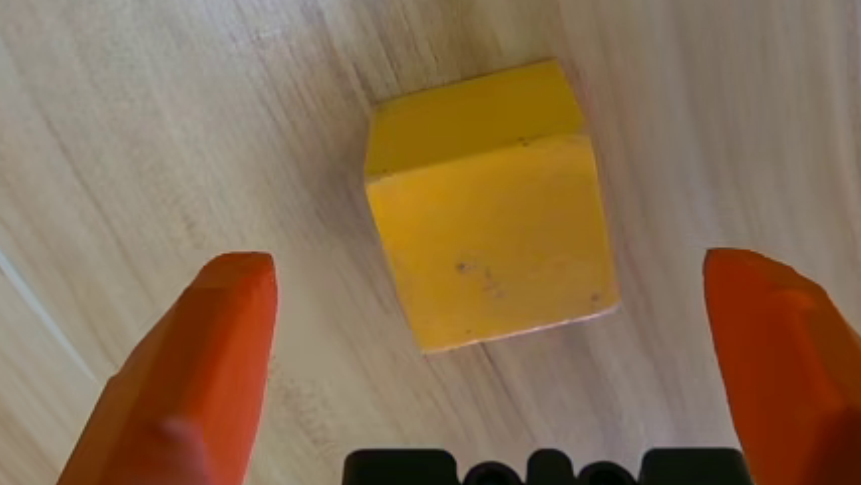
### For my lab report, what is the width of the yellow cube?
40 mm

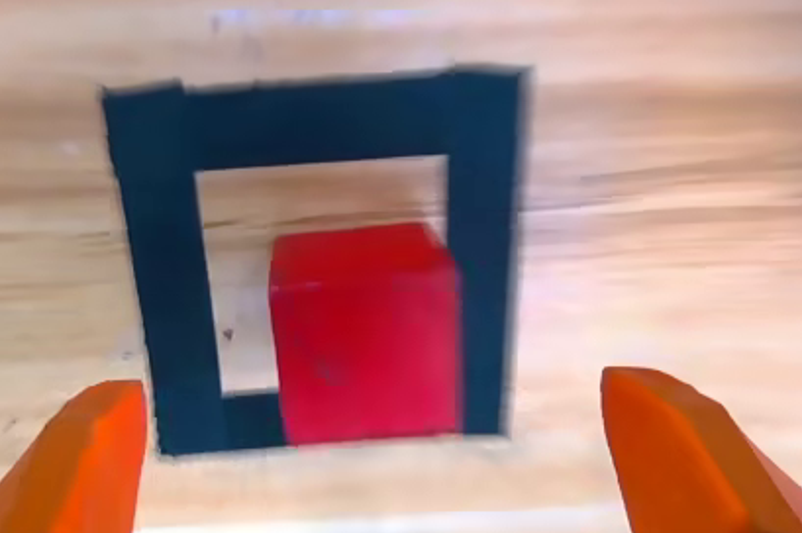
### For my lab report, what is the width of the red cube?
39 mm

